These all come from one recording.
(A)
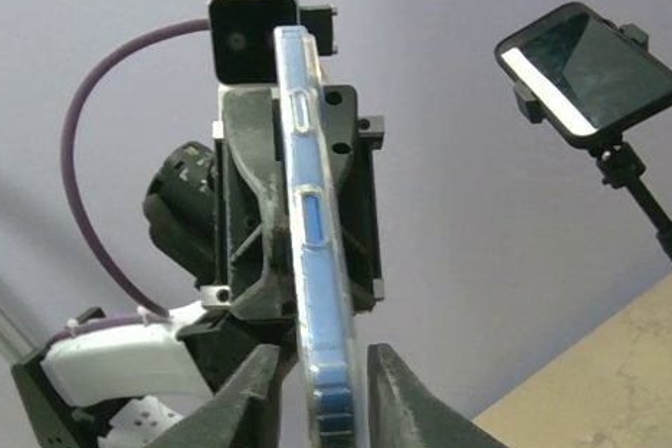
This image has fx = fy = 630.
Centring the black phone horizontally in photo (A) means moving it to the left.
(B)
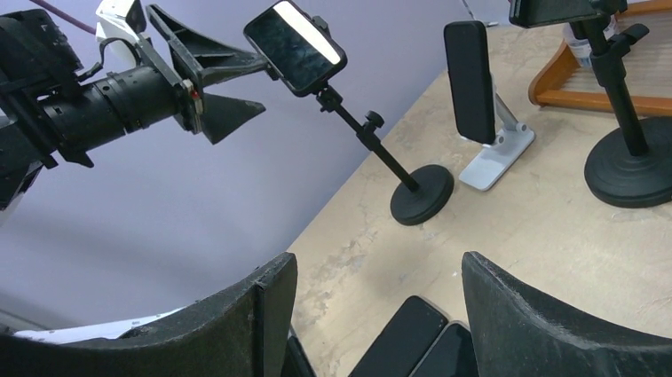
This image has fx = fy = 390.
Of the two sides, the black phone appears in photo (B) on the right.
